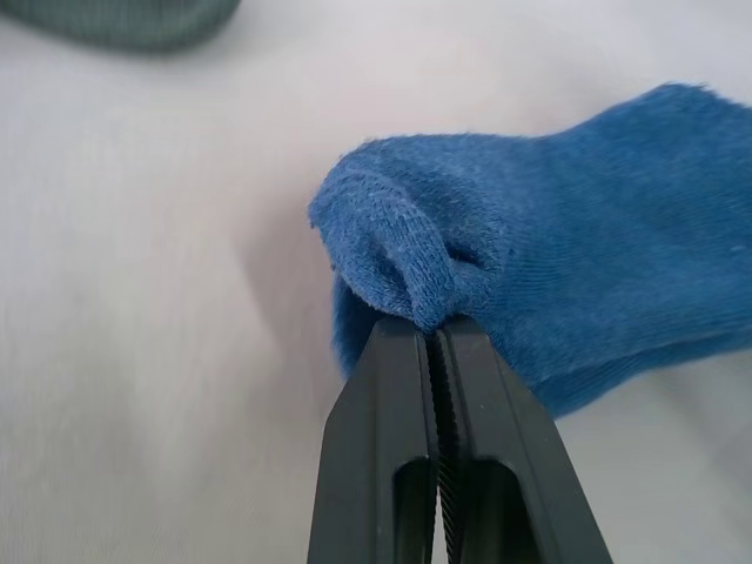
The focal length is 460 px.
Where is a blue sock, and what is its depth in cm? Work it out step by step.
Position in the image: (593, 241)
Edge pixels: (526, 137), (578, 407)
Apparent size = √((578 − 526)² + (407 − 137)²) = 275 px
Actual size ≈ 8.6 cm
Distance = focal length × actual size / apparent size = 460 × 8.6 / 275 = 14.4 cm
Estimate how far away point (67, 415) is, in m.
0.11
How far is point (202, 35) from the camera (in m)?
0.18
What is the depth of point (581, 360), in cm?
11.3
